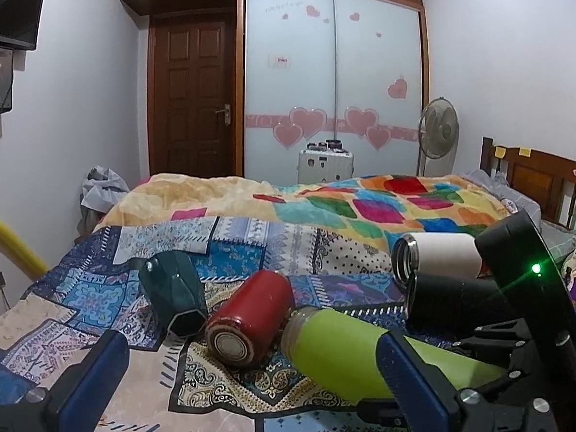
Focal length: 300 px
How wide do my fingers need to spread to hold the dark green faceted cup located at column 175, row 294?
60 millimeters

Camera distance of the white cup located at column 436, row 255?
351 millimeters

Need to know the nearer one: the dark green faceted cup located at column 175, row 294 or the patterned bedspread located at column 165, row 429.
The patterned bedspread

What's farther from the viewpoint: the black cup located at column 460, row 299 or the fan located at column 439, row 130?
The fan

